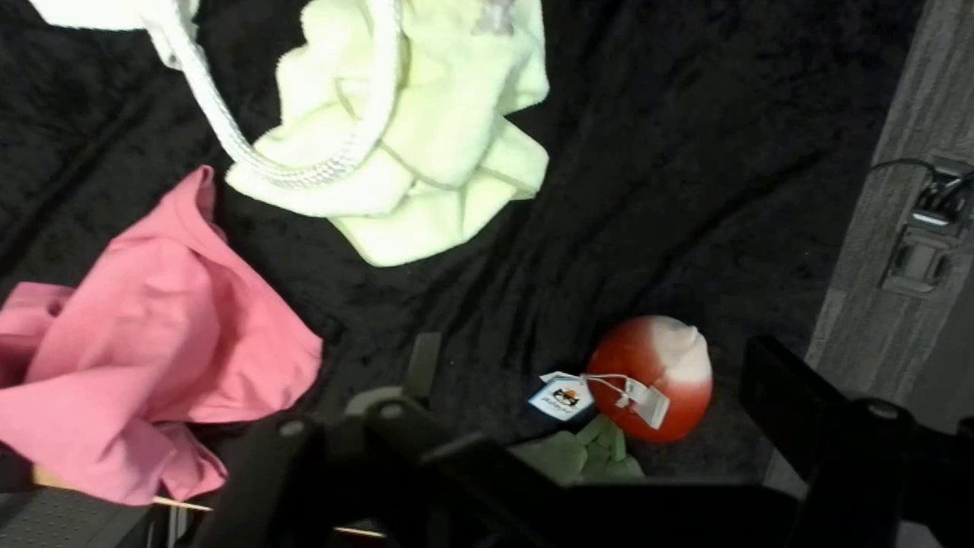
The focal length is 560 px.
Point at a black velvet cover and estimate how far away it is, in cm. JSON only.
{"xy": [705, 124], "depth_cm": 35.9}
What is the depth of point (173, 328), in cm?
33.5
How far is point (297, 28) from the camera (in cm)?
34.7
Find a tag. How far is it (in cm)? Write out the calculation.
Position in the image: (563, 398)
Endpoints: (547, 383), (578, 413)
Span in the image = sqrt((578 - 547)^2 + (413 - 383)^2) = 43 px
Actual span ≈ 3.3 cm
Distance = focal length * actual span / span in the image = 560 * 3.3 / 43 = 43.0 cm
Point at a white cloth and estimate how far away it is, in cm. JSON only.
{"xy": [454, 162], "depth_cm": 31.1}
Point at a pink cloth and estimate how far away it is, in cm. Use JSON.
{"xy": [154, 351], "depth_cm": 32.4}
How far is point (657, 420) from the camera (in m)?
0.314
